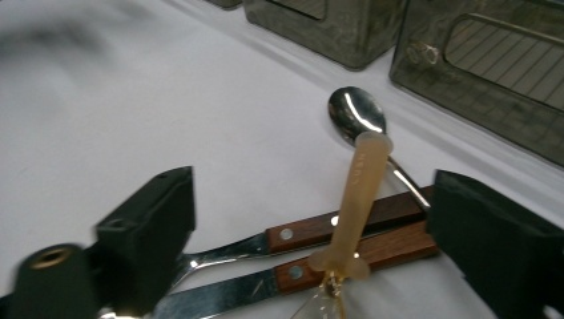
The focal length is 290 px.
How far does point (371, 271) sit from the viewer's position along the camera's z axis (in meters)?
0.13

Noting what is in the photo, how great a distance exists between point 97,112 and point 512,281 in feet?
0.88

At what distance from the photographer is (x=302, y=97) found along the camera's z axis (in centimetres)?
21.3

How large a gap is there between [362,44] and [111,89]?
0.21m

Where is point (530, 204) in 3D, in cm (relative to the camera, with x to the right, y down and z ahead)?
(12.5, 2.2, 14.4)

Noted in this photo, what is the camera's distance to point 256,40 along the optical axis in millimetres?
269

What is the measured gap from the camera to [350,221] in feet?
0.43

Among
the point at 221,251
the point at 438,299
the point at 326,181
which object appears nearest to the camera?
the point at 438,299

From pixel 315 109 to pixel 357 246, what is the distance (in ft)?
0.34

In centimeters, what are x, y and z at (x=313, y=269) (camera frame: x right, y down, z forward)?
(1.4, 4.7, 12.5)

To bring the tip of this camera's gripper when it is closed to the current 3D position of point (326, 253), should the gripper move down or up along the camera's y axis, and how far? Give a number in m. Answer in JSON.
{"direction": "down", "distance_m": 0.032}

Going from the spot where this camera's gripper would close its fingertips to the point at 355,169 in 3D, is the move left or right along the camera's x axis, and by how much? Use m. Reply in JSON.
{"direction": "right", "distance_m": 0.029}

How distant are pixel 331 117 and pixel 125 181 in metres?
0.14

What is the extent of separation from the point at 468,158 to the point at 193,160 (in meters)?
0.17

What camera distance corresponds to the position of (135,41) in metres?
0.30

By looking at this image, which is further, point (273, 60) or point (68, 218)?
point (273, 60)

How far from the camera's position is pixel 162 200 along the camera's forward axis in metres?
0.07

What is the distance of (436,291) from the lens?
126 mm

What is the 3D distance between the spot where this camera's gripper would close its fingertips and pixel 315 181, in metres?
0.06

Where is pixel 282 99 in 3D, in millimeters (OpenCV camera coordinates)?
(1, -46, 214)

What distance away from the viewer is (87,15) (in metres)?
0.35

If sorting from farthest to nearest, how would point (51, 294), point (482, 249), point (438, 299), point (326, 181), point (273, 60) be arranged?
point (273, 60) > point (326, 181) > point (438, 299) > point (482, 249) > point (51, 294)

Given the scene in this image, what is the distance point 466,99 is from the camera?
0.17 m

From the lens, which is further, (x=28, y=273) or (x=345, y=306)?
(x=345, y=306)

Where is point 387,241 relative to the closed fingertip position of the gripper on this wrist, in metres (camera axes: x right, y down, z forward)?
(0.041, 0.029, 0.022)

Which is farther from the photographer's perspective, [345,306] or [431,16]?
[431,16]

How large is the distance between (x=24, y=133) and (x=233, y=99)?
0.547 feet
